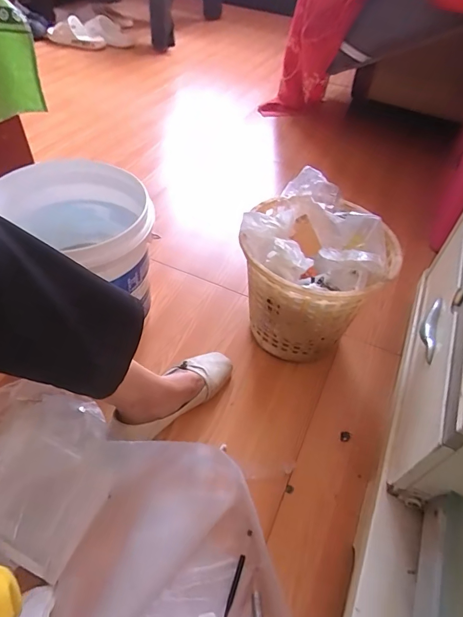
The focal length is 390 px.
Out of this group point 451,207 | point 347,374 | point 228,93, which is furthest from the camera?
point 228,93

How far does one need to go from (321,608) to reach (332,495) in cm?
14.6

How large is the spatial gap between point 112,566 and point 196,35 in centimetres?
237.3

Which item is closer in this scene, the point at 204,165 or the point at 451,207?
the point at 451,207

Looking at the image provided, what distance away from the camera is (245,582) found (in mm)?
520

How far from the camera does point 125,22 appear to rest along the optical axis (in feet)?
6.911

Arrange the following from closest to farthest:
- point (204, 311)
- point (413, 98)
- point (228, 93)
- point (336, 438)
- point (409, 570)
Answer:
point (409, 570), point (336, 438), point (204, 311), point (413, 98), point (228, 93)

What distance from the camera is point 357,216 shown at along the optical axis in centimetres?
61.3

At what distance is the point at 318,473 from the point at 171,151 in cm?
165.6

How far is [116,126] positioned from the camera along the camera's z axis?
141.0cm

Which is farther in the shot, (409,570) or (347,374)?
(347,374)

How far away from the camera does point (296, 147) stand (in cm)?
144.4

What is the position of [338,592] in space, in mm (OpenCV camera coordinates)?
(145, 385, 528)

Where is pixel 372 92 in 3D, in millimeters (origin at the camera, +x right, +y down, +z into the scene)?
(507, -776, 1424)

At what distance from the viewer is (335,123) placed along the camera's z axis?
1.493m

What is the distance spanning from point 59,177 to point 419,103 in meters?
1.209

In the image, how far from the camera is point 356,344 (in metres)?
0.782

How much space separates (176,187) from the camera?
1.901m

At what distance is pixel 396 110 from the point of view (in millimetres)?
1427

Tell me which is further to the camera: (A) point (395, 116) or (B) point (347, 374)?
(A) point (395, 116)

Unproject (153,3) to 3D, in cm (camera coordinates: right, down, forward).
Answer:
(-39.3, -153.1, 199.3)

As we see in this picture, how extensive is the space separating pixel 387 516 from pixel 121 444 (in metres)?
0.359

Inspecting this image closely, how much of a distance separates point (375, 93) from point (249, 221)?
109.8 cm
